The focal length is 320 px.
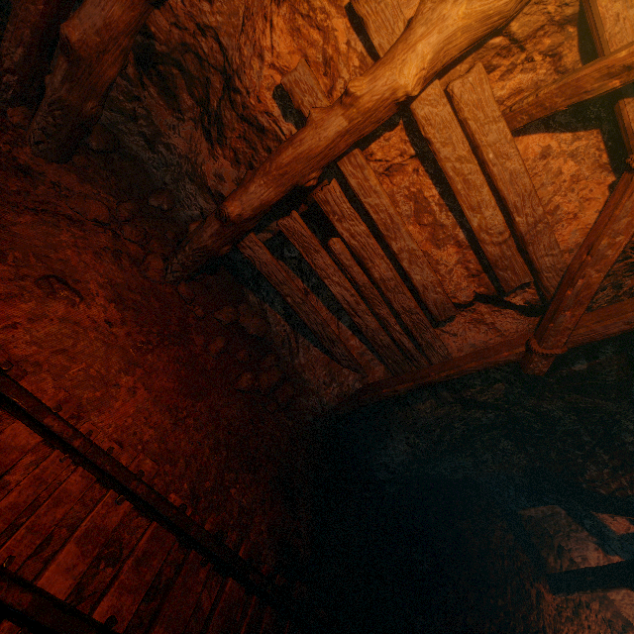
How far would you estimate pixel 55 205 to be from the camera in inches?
116

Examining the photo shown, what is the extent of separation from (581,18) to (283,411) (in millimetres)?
4246

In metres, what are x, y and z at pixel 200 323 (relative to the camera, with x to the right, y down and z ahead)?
(-1.34, 0.07, 3.64)

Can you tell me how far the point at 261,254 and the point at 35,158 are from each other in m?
2.25

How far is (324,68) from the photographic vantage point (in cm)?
258

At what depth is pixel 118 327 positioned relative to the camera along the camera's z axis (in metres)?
2.81

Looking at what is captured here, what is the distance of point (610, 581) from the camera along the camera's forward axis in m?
4.80

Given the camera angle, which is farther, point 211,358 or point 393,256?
point 211,358

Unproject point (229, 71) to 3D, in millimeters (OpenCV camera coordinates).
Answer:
(-798, -2231, 2885)

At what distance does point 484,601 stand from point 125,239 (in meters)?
6.55

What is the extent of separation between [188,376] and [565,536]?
298 inches

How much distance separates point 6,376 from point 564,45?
4236 millimetres

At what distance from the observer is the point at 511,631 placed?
4285 millimetres

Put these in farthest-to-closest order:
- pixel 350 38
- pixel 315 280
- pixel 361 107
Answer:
pixel 315 280 > pixel 350 38 > pixel 361 107

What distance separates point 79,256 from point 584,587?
831 cm

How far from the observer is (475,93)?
229 cm

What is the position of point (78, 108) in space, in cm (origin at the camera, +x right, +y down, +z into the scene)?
(-205, -180, 273)

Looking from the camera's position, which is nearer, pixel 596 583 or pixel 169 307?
pixel 169 307

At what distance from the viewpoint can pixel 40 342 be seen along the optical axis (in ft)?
7.57

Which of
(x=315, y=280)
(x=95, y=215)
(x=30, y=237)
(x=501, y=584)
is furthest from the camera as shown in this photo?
(x=501, y=584)

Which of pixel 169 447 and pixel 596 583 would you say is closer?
pixel 169 447

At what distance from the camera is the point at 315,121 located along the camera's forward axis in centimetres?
235

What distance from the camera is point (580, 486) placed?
4.92m
